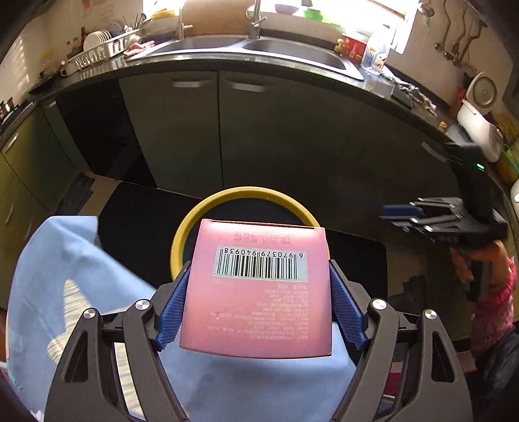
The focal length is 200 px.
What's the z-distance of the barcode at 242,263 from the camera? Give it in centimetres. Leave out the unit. 10.3
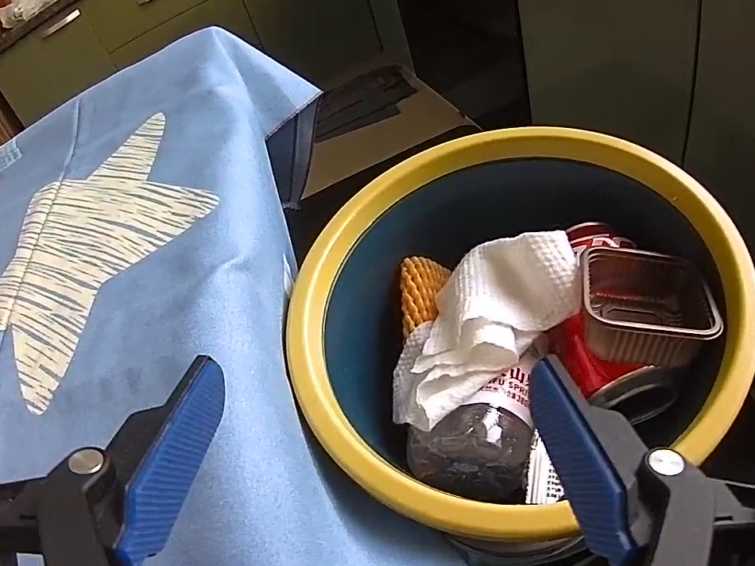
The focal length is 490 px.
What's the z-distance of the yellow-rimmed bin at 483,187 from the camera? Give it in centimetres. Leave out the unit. 30.1
